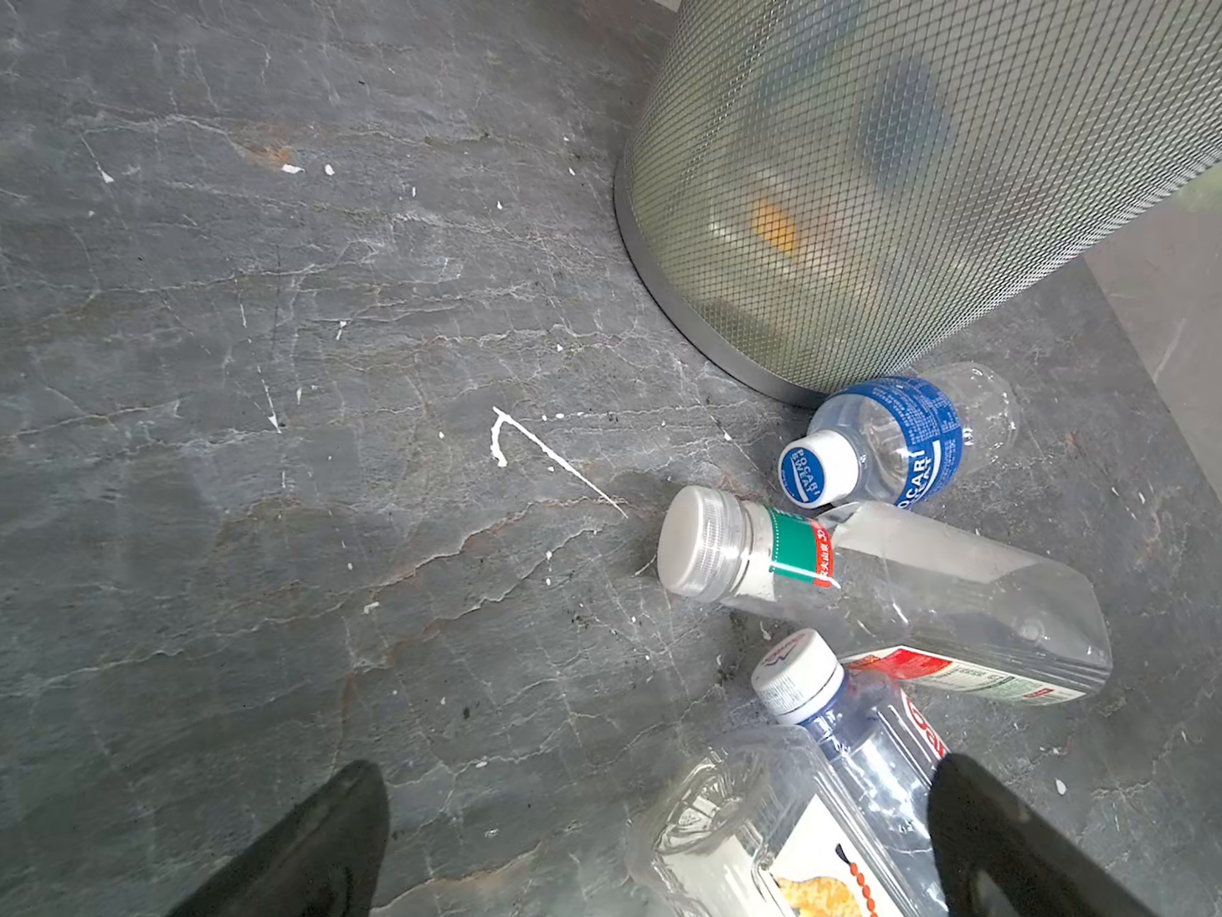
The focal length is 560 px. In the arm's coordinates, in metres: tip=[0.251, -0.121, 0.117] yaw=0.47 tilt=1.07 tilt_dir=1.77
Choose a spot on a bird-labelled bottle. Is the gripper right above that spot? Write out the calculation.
Bird-labelled bottle: pixel (814, 889)
Where the gripper would land: (505, 820)
Gap right in the picture ≈ 0.071 m
Gap up in the picture ≈ -0.017 m
Picture right, in the arm's axes = (cos(yaw), sin(yaw)) = (cos(0.47), sin(0.47)) = (0.892, 0.453)
Picture up, in the arm's axes = (-sin(yaw), cos(yaw)) = (-0.453, 0.892)
Move = gap right · picture right + gap up · picture up = 0.071 · (0.892, 0.453) + (-0.017) · (-0.453, 0.892) = (0.071, 0.017) m
Target = tip + move = (0.251, -0.121) + (0.071, 0.017) = (0.322, -0.104) m
Length of the move = √(0.071² + 0.017²) = 0.073 m
Lined up (within 0.02 m)? 0.073 ≥ 0.02, so no
